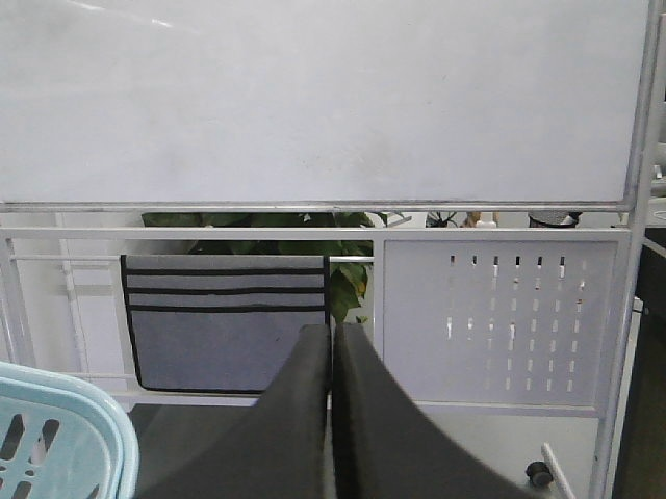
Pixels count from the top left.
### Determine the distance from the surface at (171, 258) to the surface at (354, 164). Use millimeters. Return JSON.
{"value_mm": 393}

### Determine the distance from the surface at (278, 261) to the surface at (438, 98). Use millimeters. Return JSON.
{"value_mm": 414}

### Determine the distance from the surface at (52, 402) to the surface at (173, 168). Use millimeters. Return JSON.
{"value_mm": 705}

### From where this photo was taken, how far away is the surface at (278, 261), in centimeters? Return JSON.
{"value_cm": 97.9}

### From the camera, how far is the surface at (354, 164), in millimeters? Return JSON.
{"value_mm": 921}

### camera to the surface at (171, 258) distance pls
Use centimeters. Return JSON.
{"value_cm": 98.9}

